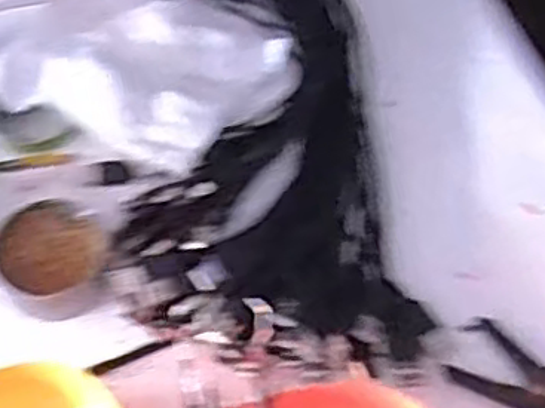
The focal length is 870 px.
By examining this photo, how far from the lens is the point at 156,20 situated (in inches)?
22.71

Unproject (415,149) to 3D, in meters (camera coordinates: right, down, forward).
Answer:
(0.087, -0.034, 0.536)

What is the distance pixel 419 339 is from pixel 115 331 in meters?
0.162

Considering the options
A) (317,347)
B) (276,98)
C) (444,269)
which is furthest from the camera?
(276,98)

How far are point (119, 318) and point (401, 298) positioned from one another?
6.03 inches

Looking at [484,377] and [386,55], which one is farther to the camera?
[386,55]

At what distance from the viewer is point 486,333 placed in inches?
18.51

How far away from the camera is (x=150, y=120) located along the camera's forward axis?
53.3cm

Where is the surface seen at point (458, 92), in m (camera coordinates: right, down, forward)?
(0.120, -0.072, 0.565)

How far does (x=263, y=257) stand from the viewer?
1.587 feet

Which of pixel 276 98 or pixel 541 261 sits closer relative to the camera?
pixel 541 261

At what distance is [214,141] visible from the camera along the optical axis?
1.725 feet

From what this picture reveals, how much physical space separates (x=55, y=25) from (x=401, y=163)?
9.38 inches

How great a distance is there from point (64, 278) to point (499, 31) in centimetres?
34.4

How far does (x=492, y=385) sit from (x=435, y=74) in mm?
220

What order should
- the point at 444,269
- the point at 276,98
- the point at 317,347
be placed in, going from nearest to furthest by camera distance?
the point at 317,347 → the point at 444,269 → the point at 276,98

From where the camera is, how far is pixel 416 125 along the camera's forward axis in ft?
1.800

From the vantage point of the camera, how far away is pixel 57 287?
472mm

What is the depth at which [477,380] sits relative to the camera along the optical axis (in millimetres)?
452

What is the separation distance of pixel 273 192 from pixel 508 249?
138 millimetres

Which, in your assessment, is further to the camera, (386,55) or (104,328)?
(386,55)

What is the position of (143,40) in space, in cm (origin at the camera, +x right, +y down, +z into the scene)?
(-8.5, -10.7, 56.4)

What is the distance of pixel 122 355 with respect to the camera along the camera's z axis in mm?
460
